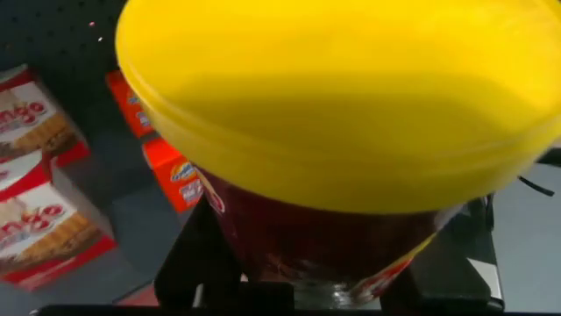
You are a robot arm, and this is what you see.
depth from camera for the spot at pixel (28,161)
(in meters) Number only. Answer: 0.243
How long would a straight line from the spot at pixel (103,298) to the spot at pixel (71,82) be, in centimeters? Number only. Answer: 28.8
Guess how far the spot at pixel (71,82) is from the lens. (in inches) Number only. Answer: 15.4
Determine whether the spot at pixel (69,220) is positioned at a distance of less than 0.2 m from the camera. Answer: No.
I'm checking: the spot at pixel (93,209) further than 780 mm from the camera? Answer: No.
